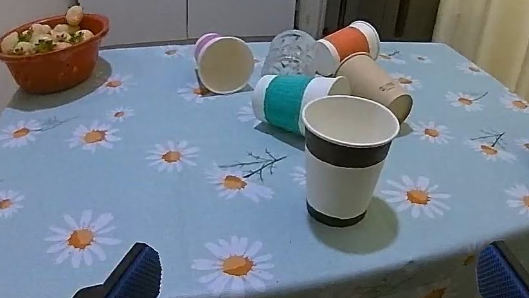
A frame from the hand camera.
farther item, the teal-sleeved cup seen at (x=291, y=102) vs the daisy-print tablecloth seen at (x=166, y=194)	the teal-sleeved cup
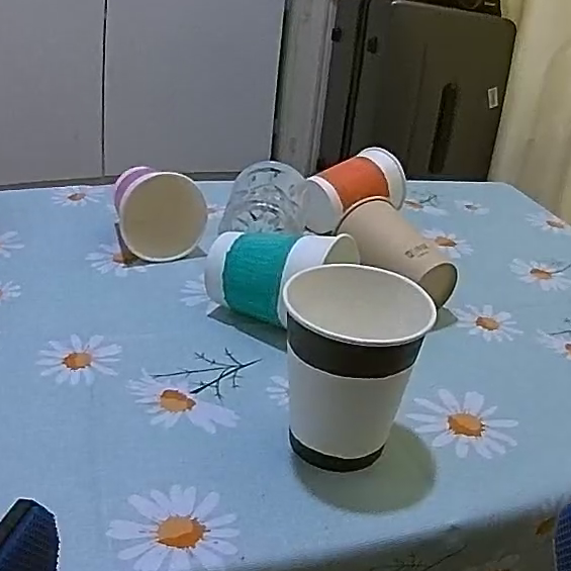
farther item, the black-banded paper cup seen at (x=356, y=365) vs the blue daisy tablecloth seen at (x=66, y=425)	the blue daisy tablecloth
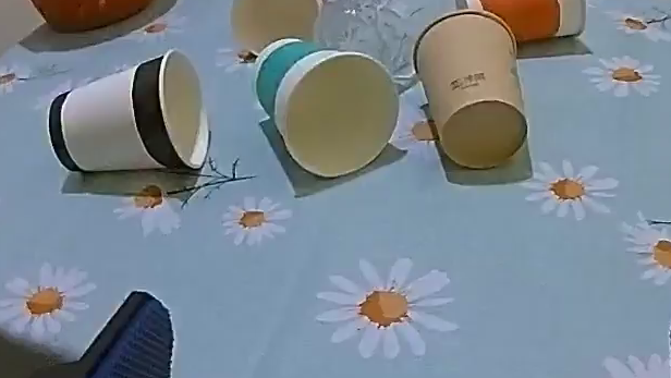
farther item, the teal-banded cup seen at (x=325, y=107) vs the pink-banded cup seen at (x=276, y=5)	the pink-banded cup
